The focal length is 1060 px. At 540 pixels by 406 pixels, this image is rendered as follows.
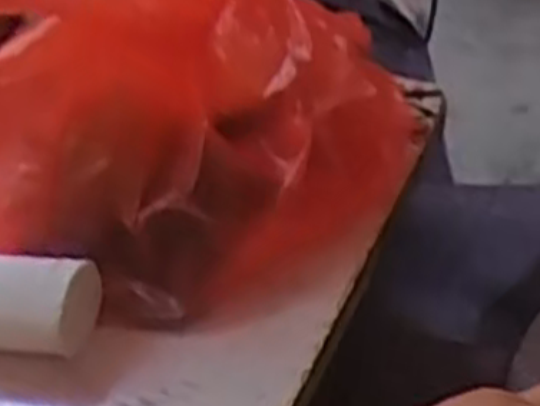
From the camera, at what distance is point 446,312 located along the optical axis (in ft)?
2.334

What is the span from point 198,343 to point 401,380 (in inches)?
9.21

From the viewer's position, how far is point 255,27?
0.452 meters

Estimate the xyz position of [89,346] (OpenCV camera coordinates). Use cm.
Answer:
(-6.8, 5.4, 40.7)

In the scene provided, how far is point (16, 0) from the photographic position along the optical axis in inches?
16.31

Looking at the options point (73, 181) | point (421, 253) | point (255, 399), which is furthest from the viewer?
point (421, 253)

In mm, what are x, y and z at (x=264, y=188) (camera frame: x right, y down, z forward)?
(-2, -6, 424)

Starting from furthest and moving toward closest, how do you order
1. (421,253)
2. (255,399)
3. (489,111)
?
(489,111) > (421,253) > (255,399)

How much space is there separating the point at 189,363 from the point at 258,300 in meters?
0.036

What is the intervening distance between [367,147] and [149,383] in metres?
0.141

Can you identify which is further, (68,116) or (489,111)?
(489,111)

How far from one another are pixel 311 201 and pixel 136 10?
0.355 feet

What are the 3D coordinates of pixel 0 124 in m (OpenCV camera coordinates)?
(-0.104, -0.030, 0.424)

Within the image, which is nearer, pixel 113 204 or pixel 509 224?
pixel 113 204

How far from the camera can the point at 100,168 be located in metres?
0.416

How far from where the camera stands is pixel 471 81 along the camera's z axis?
133.8 cm

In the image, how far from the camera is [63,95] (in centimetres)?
42.8

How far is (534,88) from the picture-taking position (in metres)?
1.286

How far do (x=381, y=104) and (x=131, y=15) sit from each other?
0.116 metres

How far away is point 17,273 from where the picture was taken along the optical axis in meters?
0.405

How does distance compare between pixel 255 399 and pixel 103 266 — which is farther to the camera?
pixel 103 266

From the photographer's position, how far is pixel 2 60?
0.422 metres

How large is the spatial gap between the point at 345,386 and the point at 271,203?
0.645 feet
